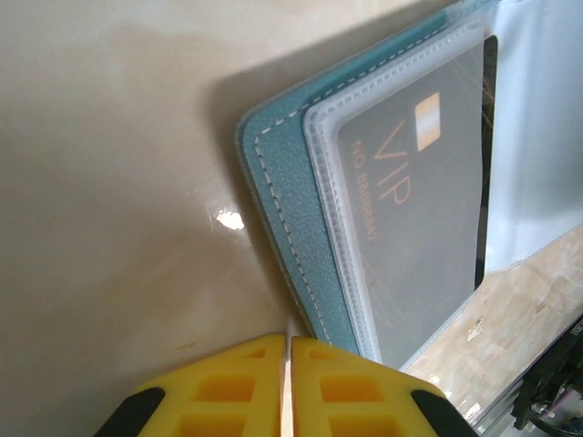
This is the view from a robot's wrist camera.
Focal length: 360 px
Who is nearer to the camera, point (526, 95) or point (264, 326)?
Point (264, 326)

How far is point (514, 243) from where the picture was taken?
~5.7 inches

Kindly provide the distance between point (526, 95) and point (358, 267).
~3.2 inches

